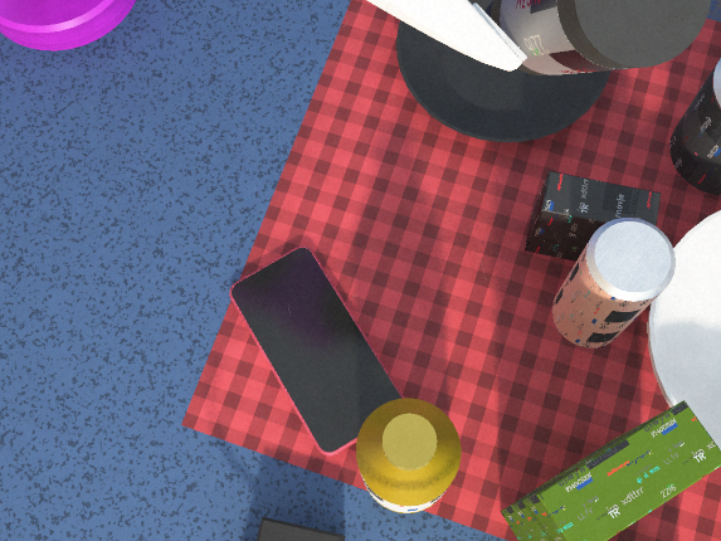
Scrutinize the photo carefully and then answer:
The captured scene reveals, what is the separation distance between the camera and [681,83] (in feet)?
2.394

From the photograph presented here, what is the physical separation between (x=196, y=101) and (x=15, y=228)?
0.570 ft

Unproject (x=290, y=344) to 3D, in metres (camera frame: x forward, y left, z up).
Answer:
(0.668, 0.051, -0.054)

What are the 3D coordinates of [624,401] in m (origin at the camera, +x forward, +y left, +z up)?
(0.656, -0.188, -0.094)

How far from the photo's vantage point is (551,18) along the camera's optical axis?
305 millimetres

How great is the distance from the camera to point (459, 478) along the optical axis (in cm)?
64.4

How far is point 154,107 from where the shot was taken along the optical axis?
740mm

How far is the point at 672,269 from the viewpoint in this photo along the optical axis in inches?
21.54

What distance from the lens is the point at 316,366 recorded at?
663 mm

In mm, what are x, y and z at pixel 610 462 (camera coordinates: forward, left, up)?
(474, -129, -99)

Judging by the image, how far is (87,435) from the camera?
0.662m

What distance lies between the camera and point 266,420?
0.660 meters

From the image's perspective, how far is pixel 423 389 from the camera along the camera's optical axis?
0.663 metres
